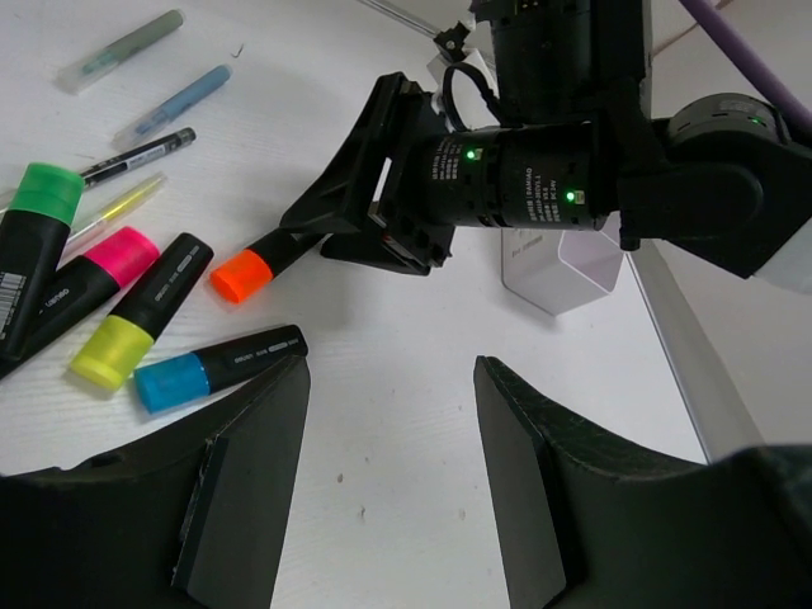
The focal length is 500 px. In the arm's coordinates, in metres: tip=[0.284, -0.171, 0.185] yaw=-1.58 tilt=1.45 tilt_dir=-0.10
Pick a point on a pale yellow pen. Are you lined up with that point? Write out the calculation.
Pale yellow pen: pixel (94, 227)
Where the gripper would land, going straight down: (202, 471)
Gap right in the image: about -0.089 m
Gap up in the image: about 0.120 m
Image right, in the arm's axes = (cos(yaw), sin(yaw)) = (cos(-1.58), sin(-1.58)) = (-0.009, -1.000)
Image up, in the arm's axes = (-sin(yaw), cos(yaw)) = (1.000, -0.009)
Move = gap right * image right + gap up * image up = -0.089 * (-0.009, -1.000) + 0.120 * (1.000, -0.009) = (0.121, 0.088) m
New position = tip + move = (0.284, -0.171) + (0.121, 0.088) = (0.405, -0.083) m
Distance to move = sqrt(0.121^2 + 0.088^2) = 0.150 m
Lined up (within 0.02 m)? 0.150 >= 0.02, so no
